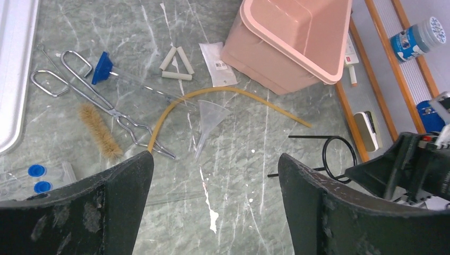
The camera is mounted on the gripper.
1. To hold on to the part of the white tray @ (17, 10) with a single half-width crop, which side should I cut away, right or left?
Right.
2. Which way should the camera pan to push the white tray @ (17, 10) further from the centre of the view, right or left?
Right.
